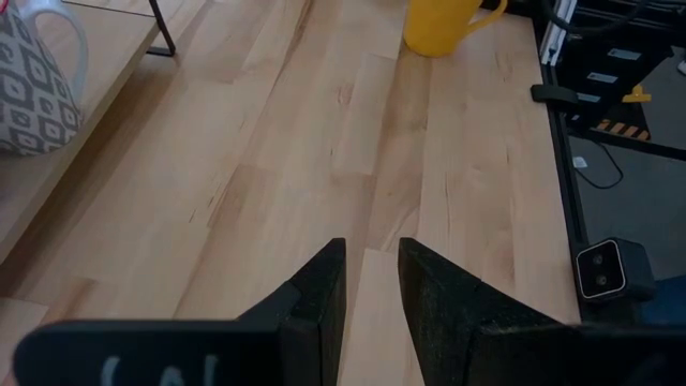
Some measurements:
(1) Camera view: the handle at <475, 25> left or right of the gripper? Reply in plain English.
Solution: To grasp the handle at <475, 25>, the jaws have to slide right.
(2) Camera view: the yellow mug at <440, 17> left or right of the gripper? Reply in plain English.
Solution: To grasp the yellow mug at <440, 17>, the jaws have to slide right.
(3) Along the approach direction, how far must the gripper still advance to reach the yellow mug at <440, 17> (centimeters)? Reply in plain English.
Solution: Ignoring sideways offset, the yellow mug at <440, 17> is ahead of the fingertips along the gripper's axis by 36.9 centimeters.
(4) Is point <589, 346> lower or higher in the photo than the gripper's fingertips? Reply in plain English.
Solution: Point <589, 346> is lower in the photo.
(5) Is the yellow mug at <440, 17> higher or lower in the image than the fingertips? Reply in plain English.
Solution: The yellow mug at <440, 17> is higher in the image.
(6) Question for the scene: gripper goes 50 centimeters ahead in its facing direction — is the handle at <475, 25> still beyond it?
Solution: Nope
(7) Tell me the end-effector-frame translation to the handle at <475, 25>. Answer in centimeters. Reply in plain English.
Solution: The TCP reaches the handle at <475, 25> after a tool-frame translation of 15.4 centimeters right, 11.1 centimeters up and 39.3 centimeters forward.
